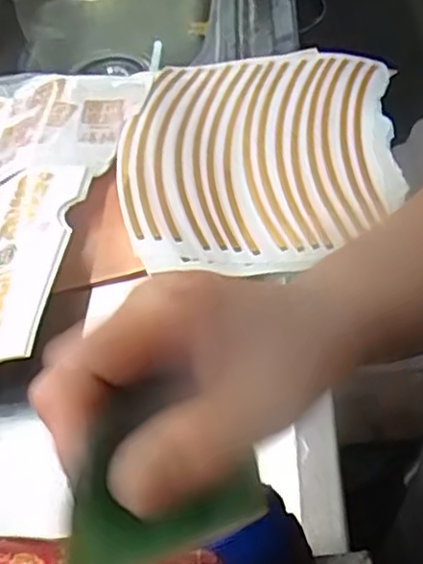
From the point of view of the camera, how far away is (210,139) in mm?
538

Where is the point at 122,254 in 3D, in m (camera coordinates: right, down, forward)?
(-0.062, -0.019, 0.487)

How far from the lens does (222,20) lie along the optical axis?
2.258ft

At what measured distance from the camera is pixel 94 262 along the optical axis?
1.585 feet

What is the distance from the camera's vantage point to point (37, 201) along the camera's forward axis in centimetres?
50.4

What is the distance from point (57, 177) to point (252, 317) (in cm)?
34.7

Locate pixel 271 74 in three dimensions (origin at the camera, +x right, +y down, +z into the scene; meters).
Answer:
(0.053, -0.179, 0.598)

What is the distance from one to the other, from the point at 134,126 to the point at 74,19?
433mm

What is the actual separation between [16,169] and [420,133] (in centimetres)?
75.4

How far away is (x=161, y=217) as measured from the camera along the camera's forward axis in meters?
0.473

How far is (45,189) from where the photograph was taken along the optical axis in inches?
20.13

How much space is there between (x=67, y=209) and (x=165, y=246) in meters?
0.086

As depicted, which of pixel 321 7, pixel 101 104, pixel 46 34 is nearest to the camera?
pixel 101 104

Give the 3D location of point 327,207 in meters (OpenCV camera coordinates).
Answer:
(0.082, -0.052, 0.478)

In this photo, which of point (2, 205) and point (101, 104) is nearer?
point (2, 205)

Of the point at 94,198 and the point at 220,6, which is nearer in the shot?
the point at 94,198

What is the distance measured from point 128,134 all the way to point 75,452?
0.397 meters

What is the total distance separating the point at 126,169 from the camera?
519mm

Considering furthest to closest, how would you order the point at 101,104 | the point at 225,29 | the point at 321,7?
the point at 321,7 > the point at 225,29 > the point at 101,104

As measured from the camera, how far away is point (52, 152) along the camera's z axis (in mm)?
545

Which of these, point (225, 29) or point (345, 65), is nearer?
point (345, 65)

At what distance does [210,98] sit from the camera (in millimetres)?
582

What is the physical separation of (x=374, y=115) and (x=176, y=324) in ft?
1.288
